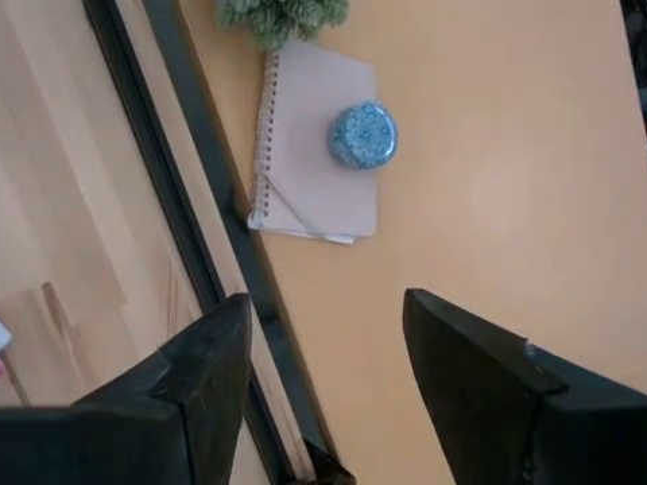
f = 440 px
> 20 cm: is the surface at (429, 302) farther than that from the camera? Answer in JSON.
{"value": false}
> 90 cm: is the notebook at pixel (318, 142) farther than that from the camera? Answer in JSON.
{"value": false}
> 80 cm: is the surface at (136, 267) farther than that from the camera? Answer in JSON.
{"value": false}
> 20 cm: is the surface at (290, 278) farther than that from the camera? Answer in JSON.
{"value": true}
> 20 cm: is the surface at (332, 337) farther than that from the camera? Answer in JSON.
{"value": true}
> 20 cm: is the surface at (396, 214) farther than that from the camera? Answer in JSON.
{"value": true}
